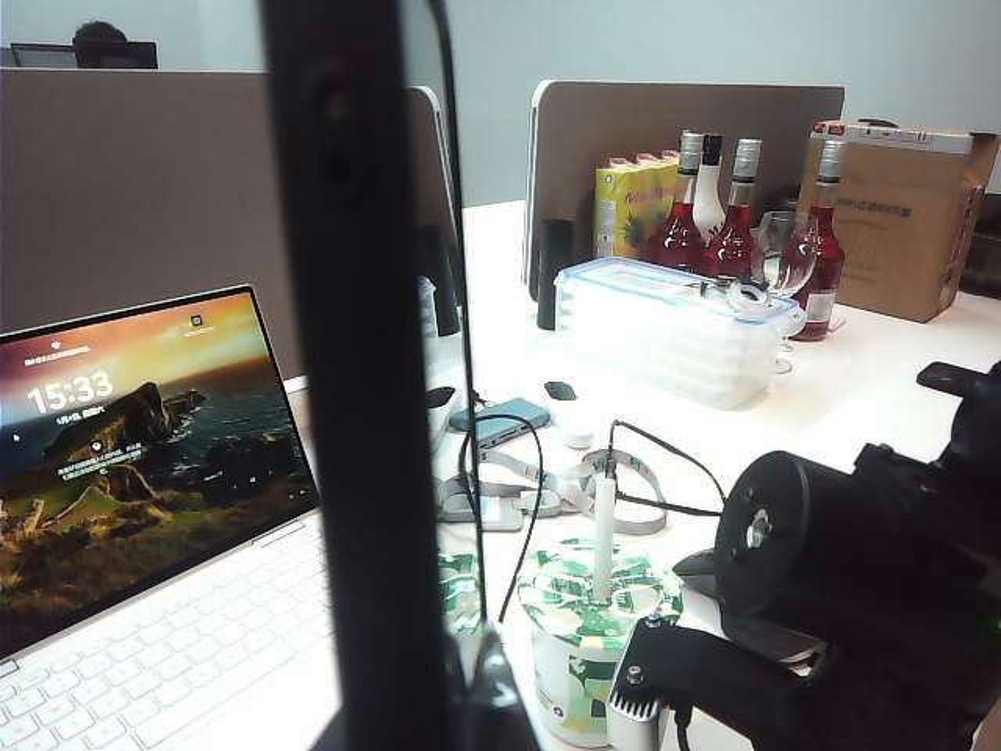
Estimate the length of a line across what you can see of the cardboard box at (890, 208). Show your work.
Actual size ≈ 29.1 cm
Endpoints: (872, 309), (906, 127)
Size in pixels = √((906 - 872)² + (309 - 127)²) = 185 px
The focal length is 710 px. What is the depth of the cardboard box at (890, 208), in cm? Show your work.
Distance = focal length × actual size / size in pixels = 710 × 29.1 / 185 = 111.7 cm
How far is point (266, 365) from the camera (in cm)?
58.2
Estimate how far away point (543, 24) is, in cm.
248.2
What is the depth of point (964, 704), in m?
0.249
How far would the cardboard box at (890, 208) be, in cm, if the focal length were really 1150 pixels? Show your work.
Distance = focal length × actual size / size in pixels = 1150 × 29.1 / 185 = 180.9 cm
